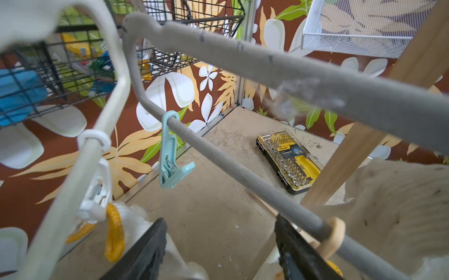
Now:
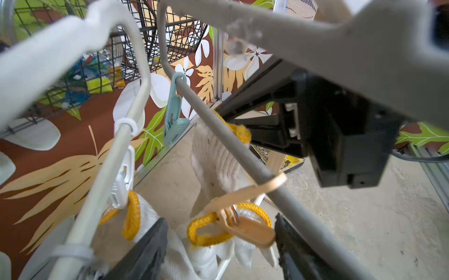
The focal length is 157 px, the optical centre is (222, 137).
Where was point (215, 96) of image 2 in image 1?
[236, 101]
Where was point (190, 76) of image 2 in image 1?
[213, 79]
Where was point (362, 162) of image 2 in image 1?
moved
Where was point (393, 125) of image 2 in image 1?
moved
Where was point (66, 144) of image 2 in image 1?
hidden
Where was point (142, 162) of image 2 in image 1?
[158, 159]
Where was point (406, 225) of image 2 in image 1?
out of view
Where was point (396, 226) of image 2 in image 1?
out of view
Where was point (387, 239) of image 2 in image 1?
out of view
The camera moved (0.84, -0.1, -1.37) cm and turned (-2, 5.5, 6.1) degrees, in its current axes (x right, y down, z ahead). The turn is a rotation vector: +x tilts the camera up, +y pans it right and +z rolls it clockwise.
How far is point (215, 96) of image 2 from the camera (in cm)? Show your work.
Match in image 1: (236, 101)
Lens distortion: small
With the camera's turn undone = (236, 101) rotated by (2, -5.5, -6.1) degrees = (217, 95)
Parallax in x = 217 - 215 = 2 px, too small to triangulate
Depth by eye ≈ 74.6 cm
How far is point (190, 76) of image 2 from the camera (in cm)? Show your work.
Match in image 1: (213, 79)
Lens distortion: small
With the camera's turn undone = (213, 79) rotated by (2, -5.5, -6.1) degrees = (191, 74)
Parallax in y = 74 - 76 = -2 px, too small to triangulate
Depth by eye ≈ 53.3 cm
